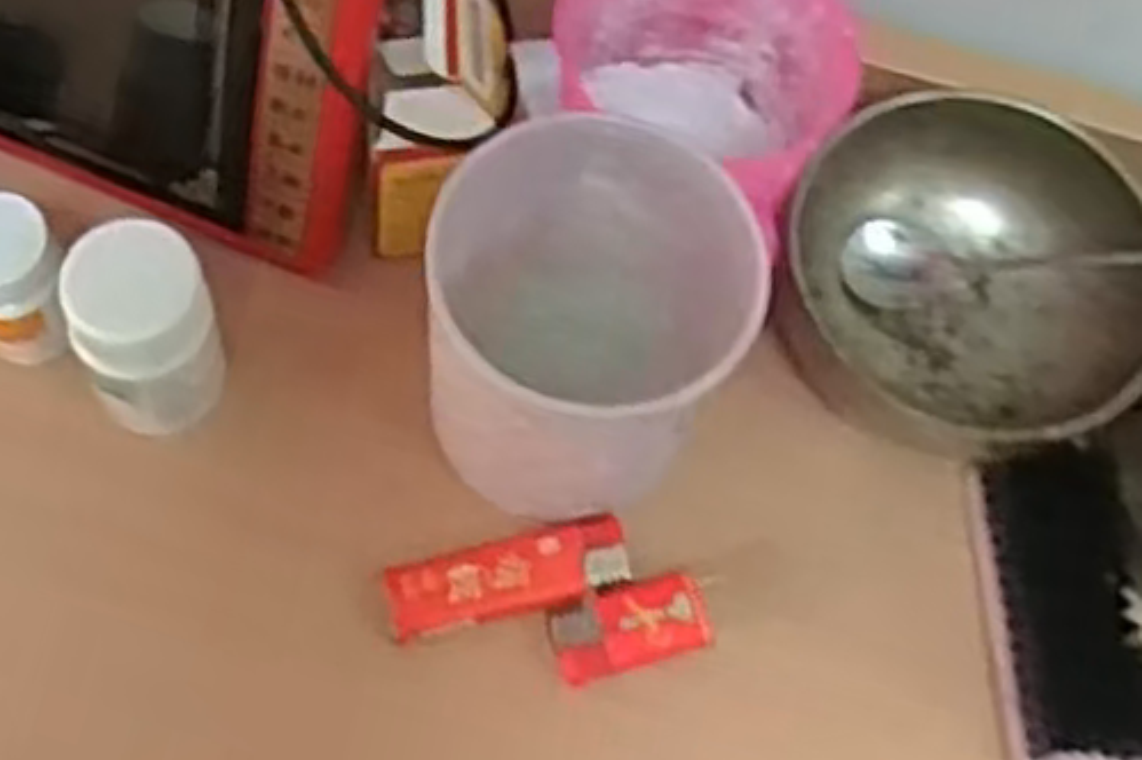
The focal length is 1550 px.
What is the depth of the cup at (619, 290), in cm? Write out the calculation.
Edges: (591, 114), (591, 516)
Physical size ≈ 12.0 cm
Size in the image = 516 - 114 = 402 px
Distance from the camera = focal length · physical size / size in the image = 1550 · 12.0 / 402 = 46.3 cm
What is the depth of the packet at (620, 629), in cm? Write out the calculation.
Edges: (552, 648), (705, 602)
Physical size ≈ 4.9 cm
Size in the image = √((705 - 552)² + (648 - 602)²) = 160 px
Distance from the camera = focal length · physical size / size in the image = 1550 · 4.9 / 160 = 47.5 cm
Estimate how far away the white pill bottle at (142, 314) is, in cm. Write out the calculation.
Edges: (143, 217), (143, 435)
Physical size ≈ 6.6 cm
Size in the image = 435 - 217 = 218 px
Distance from the camera = focal length · physical size / size in the image = 1550 · 6.6 / 218 = 46.9 cm
